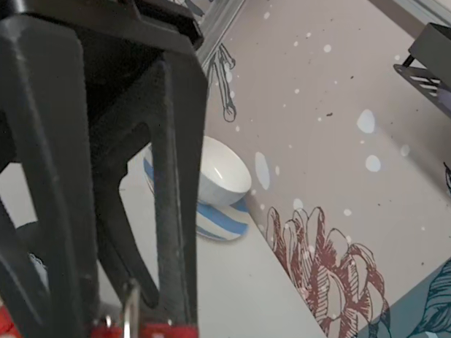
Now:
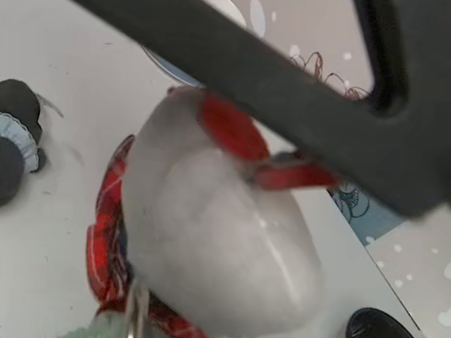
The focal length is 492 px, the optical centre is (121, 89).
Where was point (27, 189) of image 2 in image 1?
hidden
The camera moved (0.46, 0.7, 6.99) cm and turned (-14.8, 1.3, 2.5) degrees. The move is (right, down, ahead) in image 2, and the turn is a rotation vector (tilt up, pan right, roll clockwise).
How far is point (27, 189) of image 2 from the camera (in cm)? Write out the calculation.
Match in image 1: hidden, so can't triangulate
Estimated depth ~ 48.7 cm
